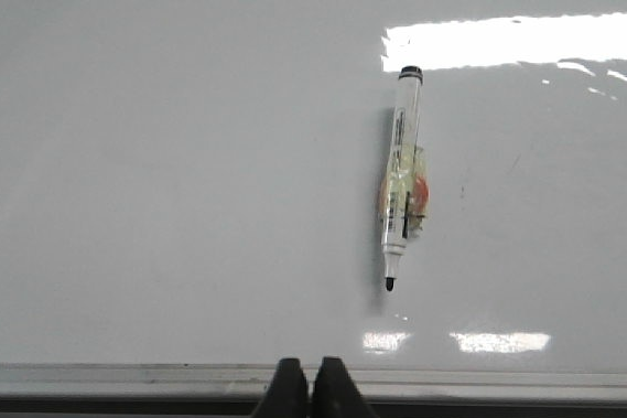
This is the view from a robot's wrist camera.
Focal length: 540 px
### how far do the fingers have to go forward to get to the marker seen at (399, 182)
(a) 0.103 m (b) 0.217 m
(b)

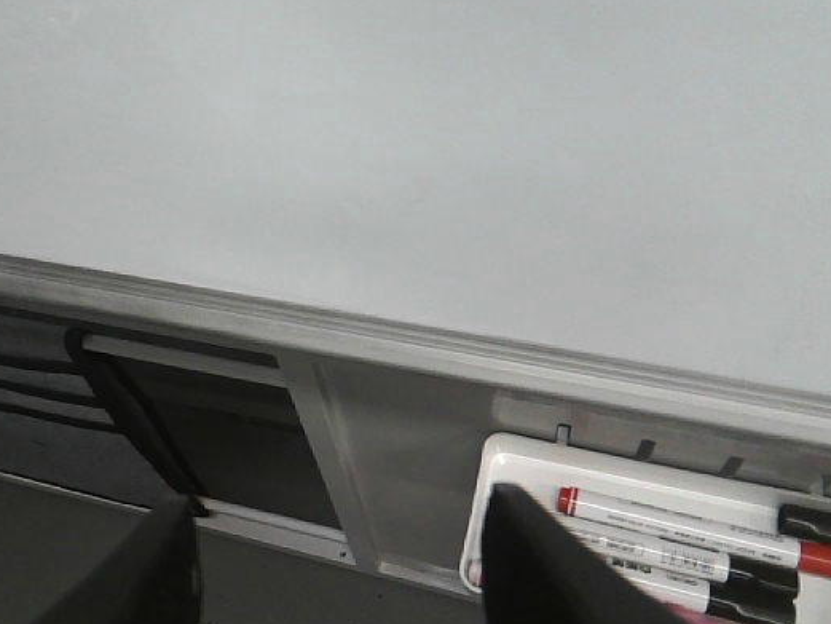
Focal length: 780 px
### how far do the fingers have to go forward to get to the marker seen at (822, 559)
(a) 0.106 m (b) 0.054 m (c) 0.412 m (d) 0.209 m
(d)

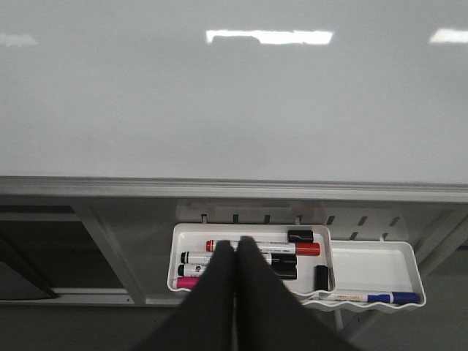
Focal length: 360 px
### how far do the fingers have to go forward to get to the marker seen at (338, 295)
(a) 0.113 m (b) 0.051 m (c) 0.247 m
(c)

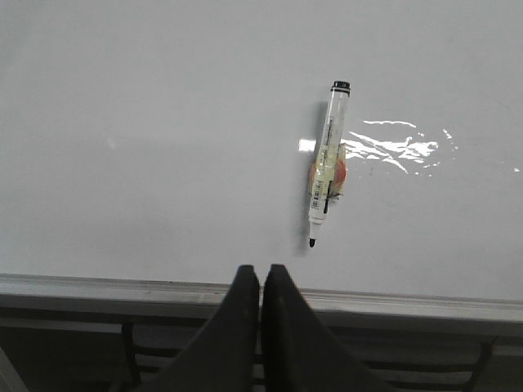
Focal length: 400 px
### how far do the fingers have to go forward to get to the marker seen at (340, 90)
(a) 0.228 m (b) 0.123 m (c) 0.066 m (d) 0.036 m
(a)

